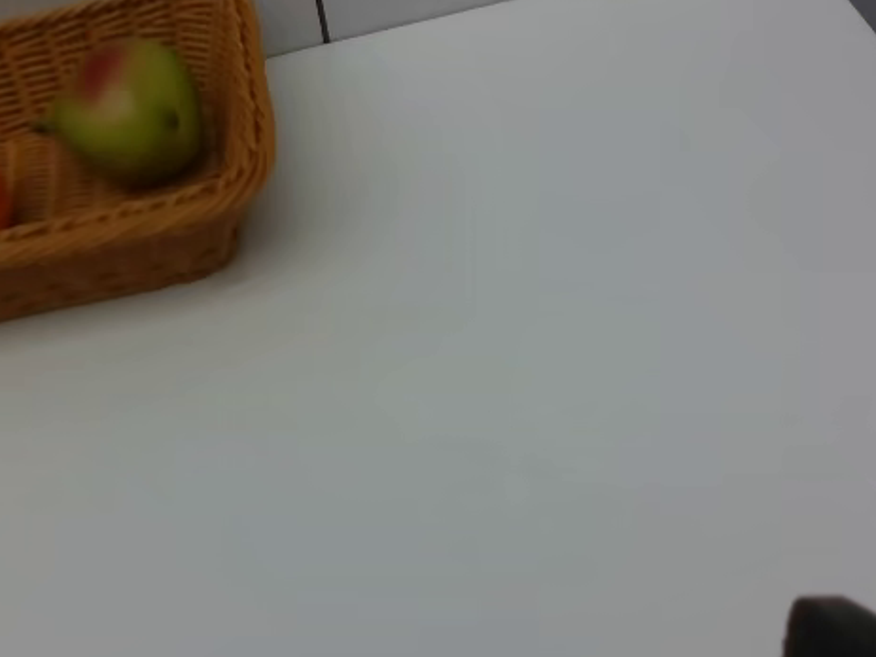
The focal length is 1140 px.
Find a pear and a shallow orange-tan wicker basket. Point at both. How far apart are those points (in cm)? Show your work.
Pear: pixel (127, 112), depth ≈ 54.7 cm
Shallow orange-tan wicker basket: pixel (89, 241), depth ≈ 49.4 cm
Gap in the image plane ≈ 6.8 cm
Depth gap = 54.7 − 49.4 = 5.3 cm
Straight-line distance = √(gap in the image plane² + depth gap²) = √(6.8² + 5.3²) = 8.6 cm
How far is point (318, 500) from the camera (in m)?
0.46
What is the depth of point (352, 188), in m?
0.58
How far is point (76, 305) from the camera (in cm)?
55.8
